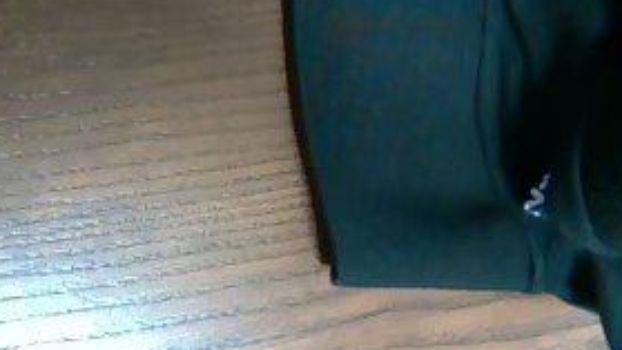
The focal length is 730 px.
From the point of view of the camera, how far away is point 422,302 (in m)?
0.23

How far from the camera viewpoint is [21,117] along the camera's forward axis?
16.6 centimetres

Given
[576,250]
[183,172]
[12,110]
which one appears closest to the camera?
[12,110]

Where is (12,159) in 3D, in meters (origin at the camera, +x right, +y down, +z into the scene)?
(-0.072, -0.004, 0.166)

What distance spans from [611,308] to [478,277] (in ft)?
0.13

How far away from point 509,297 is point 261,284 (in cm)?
8.4

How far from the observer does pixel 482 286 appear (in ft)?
0.75

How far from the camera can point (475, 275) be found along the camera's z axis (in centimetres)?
22.6

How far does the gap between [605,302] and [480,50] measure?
8.3cm

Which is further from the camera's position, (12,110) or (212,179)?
(212,179)

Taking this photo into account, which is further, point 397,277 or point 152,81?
point 397,277

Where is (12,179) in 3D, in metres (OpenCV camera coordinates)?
(-0.072, 0.001, 0.167)

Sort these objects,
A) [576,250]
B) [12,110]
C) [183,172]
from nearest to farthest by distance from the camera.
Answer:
[12,110]
[183,172]
[576,250]

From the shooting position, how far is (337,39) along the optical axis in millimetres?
202

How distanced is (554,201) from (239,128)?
0.09 m

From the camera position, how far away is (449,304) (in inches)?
9.09

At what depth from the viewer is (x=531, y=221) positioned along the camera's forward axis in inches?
9.06

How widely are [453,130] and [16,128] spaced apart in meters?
0.12

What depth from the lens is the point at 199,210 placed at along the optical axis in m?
0.19

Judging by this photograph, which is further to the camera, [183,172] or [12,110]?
[183,172]

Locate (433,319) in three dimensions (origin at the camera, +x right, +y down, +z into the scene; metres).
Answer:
(0.035, 0.043, 0.229)

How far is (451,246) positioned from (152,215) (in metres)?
0.09

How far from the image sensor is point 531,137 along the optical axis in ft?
0.75
